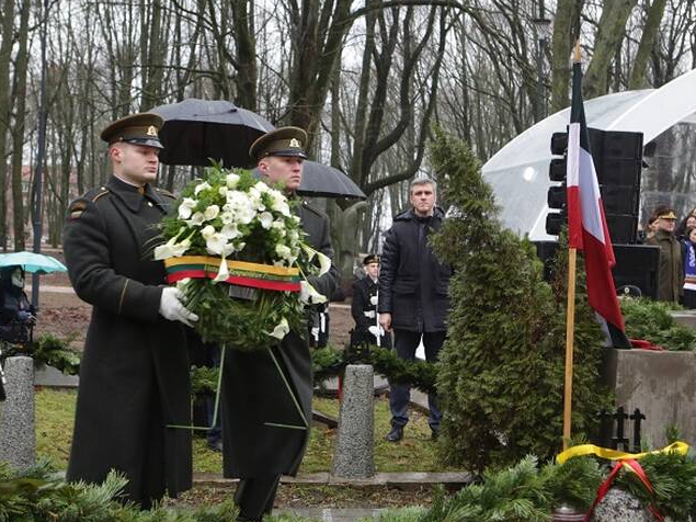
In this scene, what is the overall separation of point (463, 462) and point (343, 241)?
2690 cm

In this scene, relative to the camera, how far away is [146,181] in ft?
20.9

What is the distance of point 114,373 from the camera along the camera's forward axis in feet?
20.3

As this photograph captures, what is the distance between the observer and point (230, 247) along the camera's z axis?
19.1 ft

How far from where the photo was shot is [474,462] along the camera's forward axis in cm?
891

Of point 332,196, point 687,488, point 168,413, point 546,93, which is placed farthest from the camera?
point 546,93

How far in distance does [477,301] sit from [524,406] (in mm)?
832

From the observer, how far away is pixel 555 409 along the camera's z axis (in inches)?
340

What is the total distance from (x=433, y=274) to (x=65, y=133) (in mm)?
39339

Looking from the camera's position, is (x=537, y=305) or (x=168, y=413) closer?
(x=168, y=413)

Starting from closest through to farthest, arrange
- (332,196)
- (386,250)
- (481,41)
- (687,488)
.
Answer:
(687,488) → (386,250) → (332,196) → (481,41)

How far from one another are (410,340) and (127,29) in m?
32.8

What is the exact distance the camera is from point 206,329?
5.84 metres

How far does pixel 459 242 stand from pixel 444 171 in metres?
0.52

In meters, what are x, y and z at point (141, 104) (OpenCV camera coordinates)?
(-4.81, -3.64, 28.53)

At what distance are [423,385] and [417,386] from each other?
77 mm

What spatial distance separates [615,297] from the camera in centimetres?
815

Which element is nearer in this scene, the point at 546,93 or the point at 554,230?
the point at 554,230

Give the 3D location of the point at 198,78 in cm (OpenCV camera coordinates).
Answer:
(-406, -496, 3330)

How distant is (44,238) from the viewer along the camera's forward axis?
232 feet

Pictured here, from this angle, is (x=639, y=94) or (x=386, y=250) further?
(x=639, y=94)

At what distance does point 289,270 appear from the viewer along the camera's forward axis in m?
6.05

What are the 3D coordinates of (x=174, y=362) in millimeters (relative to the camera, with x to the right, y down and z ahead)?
(-898, 526, 6323)
